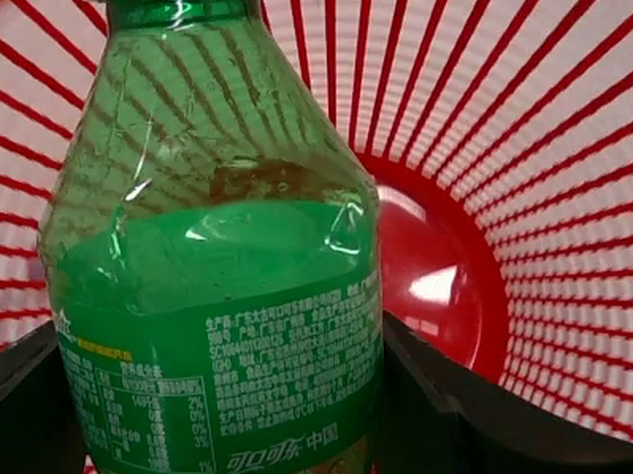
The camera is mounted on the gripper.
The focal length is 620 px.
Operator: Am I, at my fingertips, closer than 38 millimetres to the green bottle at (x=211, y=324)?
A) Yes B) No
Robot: B)
